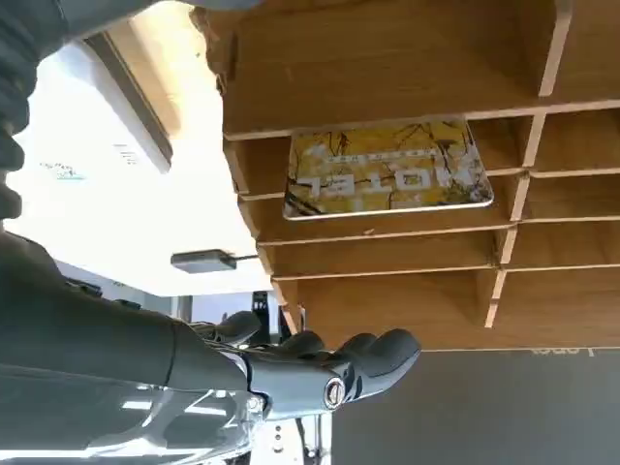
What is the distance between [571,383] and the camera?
1.055 feet

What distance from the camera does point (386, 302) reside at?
23.3 centimetres

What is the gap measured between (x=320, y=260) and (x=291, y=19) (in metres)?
0.099

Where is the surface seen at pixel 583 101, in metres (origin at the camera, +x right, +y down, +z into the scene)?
(0.079, -0.038, 0.121)

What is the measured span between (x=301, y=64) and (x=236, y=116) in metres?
0.029

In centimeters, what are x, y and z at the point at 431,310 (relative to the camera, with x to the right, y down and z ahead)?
(6.6, 4.2, 22.8)

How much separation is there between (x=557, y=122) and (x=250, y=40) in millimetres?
112

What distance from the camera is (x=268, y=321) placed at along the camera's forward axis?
2.500 m

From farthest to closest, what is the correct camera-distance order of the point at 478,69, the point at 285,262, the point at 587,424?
1. the point at 587,424
2. the point at 285,262
3. the point at 478,69

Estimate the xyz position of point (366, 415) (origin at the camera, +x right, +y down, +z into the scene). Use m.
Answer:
(0.044, 0.144, 0.329)

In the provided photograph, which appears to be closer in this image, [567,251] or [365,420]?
[567,251]

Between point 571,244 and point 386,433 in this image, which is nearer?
point 571,244

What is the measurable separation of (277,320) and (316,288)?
2.356 metres

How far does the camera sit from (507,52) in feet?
0.429

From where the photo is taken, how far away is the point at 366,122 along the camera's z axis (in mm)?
129

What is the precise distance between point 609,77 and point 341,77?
0.079 meters

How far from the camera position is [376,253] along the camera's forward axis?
19.0cm

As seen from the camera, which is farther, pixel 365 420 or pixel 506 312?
pixel 365 420

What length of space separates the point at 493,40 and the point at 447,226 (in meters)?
0.066

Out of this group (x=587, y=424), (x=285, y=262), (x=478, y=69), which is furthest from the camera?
(x=587, y=424)

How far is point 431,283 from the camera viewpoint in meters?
0.234

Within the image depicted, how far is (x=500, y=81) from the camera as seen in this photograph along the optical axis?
0.127 m

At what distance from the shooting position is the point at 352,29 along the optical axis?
144mm
